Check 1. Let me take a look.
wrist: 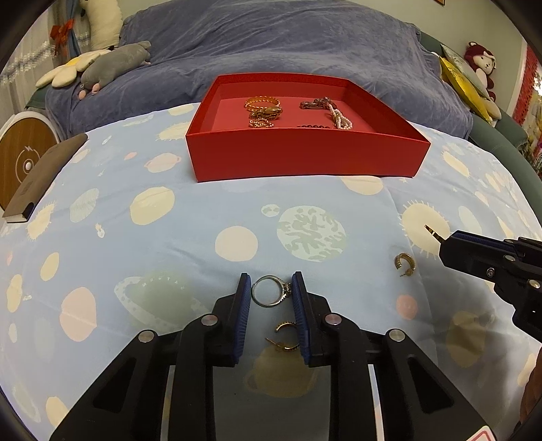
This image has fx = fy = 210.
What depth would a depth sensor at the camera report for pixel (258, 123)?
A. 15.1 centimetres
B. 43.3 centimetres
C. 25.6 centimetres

C

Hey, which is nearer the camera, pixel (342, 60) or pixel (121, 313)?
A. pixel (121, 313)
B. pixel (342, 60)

A

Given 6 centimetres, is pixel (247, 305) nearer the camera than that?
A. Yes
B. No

B

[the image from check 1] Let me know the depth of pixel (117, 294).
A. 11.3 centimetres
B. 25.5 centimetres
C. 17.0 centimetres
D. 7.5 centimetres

A

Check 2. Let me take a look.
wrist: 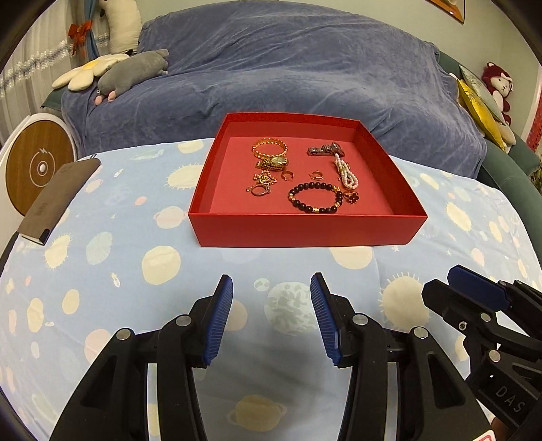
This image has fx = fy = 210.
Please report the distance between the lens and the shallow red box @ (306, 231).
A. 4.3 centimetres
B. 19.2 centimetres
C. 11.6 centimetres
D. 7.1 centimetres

B

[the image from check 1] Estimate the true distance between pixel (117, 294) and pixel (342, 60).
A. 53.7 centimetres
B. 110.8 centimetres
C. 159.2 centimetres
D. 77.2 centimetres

B

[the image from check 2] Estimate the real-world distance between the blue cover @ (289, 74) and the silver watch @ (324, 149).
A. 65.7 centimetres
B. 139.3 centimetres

A

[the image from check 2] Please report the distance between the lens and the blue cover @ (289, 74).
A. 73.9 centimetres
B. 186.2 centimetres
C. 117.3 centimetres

A

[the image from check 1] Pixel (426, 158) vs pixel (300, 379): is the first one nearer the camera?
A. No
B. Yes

A

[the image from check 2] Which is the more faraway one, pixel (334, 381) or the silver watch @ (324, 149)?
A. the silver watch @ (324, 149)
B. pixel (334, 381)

A

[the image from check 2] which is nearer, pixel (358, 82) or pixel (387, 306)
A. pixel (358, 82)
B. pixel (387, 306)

B

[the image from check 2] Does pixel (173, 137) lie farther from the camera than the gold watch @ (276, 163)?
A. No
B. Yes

B

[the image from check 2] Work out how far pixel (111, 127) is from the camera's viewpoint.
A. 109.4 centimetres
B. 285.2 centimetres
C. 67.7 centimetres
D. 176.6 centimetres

C

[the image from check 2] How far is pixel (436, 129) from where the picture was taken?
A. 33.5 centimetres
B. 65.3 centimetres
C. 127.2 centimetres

B

